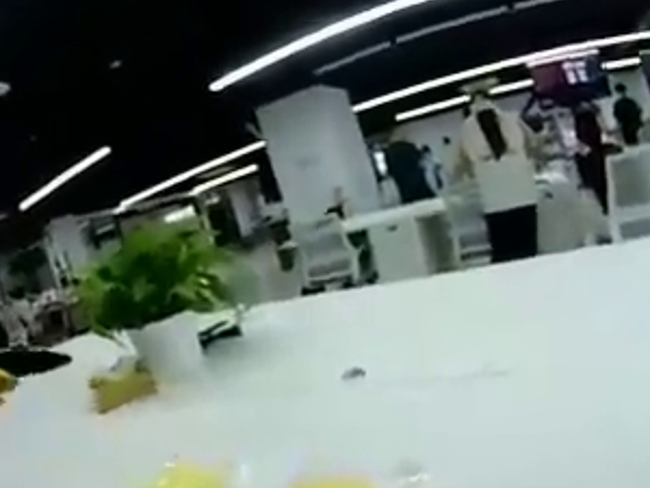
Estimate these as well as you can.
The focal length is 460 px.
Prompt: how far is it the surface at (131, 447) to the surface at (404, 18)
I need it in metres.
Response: Somewhere around 5.21 meters.

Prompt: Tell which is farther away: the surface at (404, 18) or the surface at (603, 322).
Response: My answer is the surface at (404, 18).

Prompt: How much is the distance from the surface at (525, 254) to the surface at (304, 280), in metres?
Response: Roughly 1.88 meters.

